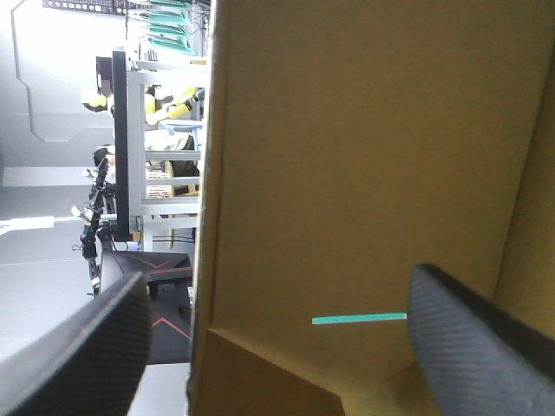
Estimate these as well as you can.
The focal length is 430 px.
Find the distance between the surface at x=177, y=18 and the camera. Looking through the camera, the surface at x=177, y=18 is about 320.6 cm away.
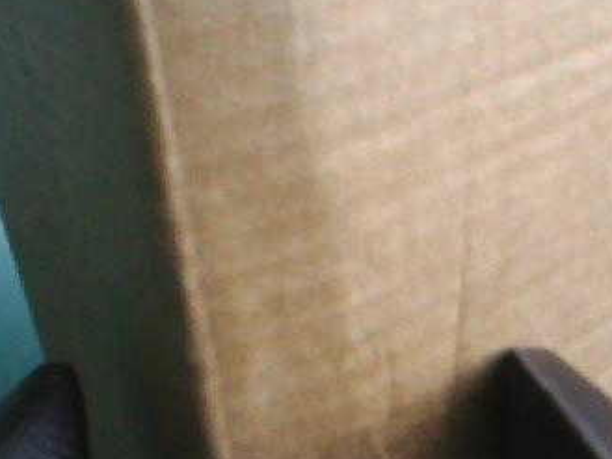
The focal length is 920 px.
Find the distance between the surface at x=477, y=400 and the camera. Looking through the camera, the surface at x=477, y=400 is about 11.5 cm away.
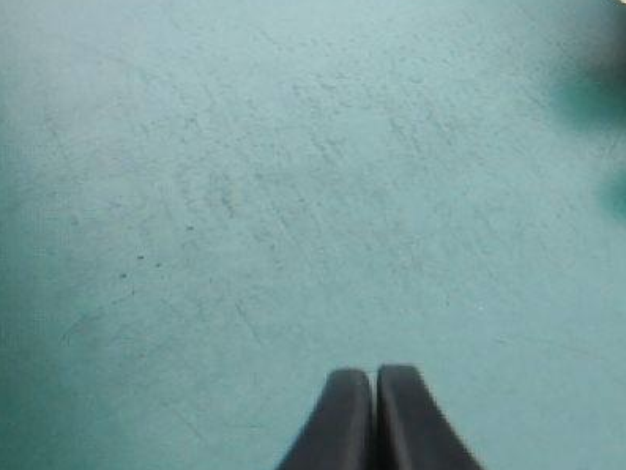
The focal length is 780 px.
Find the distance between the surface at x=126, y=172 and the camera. Looking through the camera, the surface at x=126, y=172 is about 42.8 cm away.
